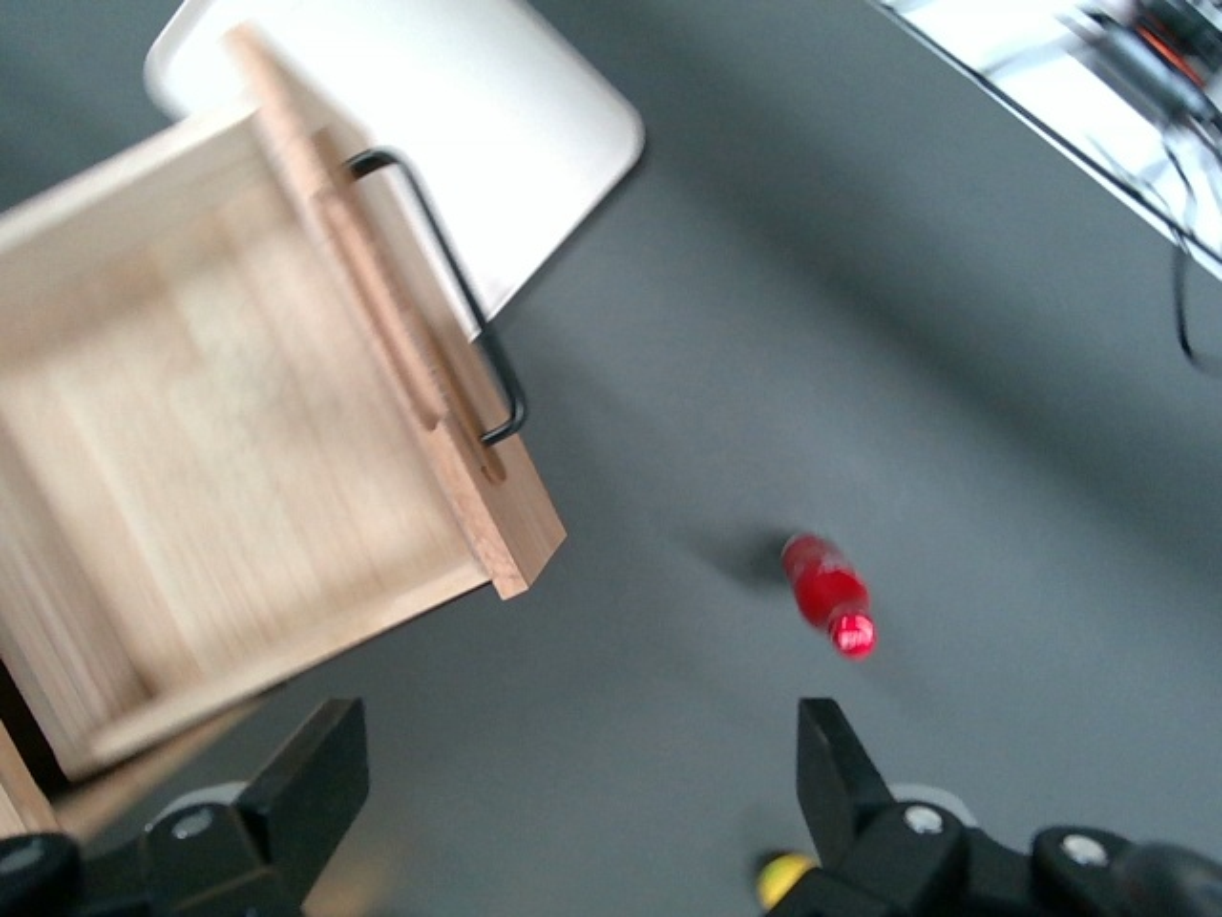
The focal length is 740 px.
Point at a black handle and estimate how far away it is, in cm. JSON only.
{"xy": [371, 161], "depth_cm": 38.0}
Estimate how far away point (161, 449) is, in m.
0.468
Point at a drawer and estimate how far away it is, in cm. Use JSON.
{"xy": [252, 476], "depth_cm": 46.7}
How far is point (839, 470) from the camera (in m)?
0.643
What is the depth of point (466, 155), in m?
0.633
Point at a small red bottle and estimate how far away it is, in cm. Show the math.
Position in the image: (829, 591)
Edges: (804, 616), (859, 574)
Span in pixels = sqrt((859 - 804)^2 + (616 - 574)^2) = 69 px
Actual span: about 5.1 cm
Distance from the camera = focal length * actual span / span in pixels = 740 * 5.1 / 69 = 54.7 cm
